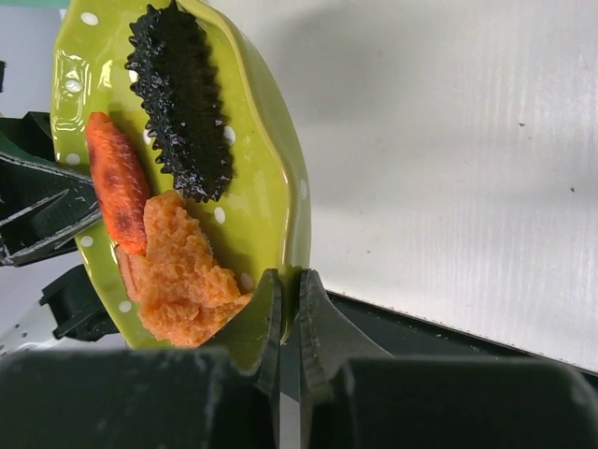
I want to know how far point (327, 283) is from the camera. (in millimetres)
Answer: I'd say 333 millimetres.
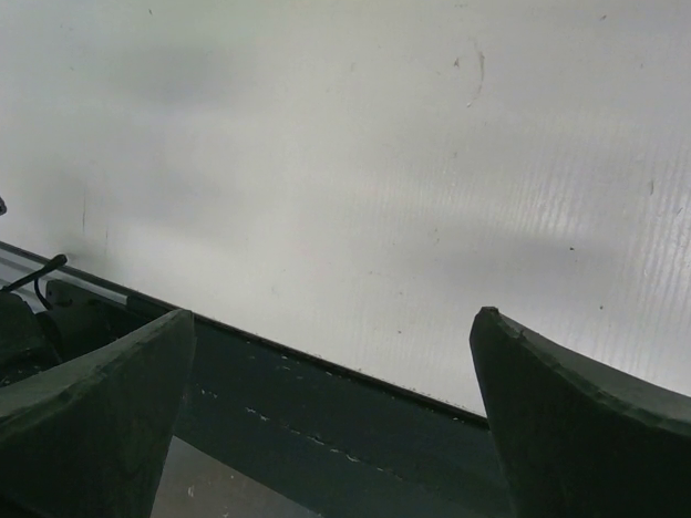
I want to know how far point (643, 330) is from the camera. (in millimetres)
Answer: I'd say 282 millimetres.
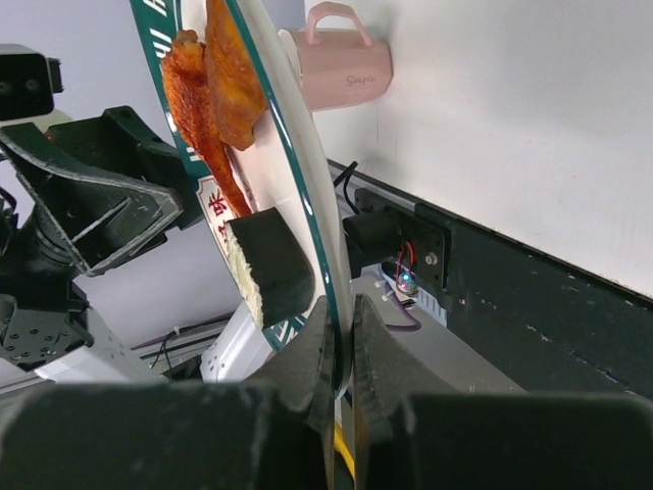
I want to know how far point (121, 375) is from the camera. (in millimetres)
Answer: I'd say 448 millimetres.
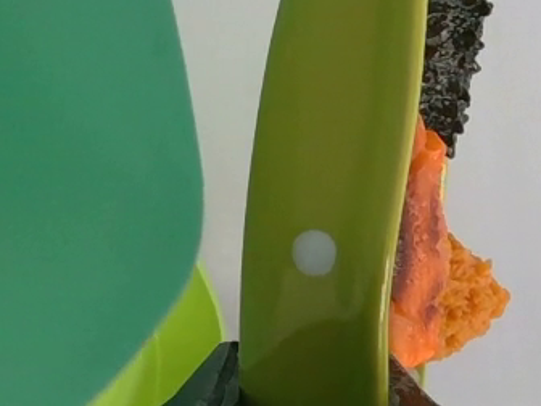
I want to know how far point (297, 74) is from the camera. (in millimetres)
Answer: I'd say 102 millimetres.
